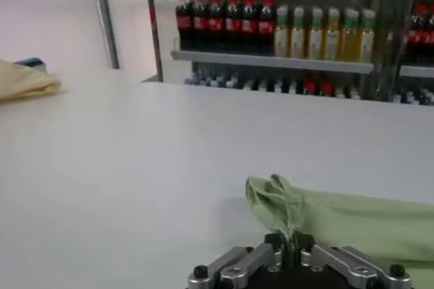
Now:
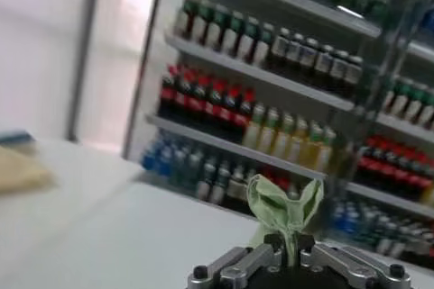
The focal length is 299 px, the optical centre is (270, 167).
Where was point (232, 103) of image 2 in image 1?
[251, 11]
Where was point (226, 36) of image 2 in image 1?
out of view
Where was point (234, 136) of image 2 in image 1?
[263, 49]
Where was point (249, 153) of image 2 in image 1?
[284, 62]
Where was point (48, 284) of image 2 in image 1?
[48, 152]
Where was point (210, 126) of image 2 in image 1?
[236, 44]
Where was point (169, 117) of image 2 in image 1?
[193, 48]
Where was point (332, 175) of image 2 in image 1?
[379, 64]
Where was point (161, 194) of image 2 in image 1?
[173, 86]
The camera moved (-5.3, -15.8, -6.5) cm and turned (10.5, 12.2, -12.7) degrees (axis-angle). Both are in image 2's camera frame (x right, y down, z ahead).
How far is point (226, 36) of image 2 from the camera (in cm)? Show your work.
In image 1: out of view, so can't triangulate
Estimated depth ≈ 131.5 cm
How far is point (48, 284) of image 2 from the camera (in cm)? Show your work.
In image 1: (48, 152)
Lens distortion: small
Without the rotation = (48, 152) rotated by (-10.5, -12.2, 12.7) degrees = (-63, 143)
Parallax in y = 143 - 284 = -141 px
Pixels from centre = 143 - 167 = -24 px
Depth = (focal length · move down - pixels from centre · move ahead) / parallax = (299 · (-15.8) - (-24) · (-6.5)) / (-141) = (-4724.2 - 156) / (-141) = -4880.2 / (-141) = 34.6 cm
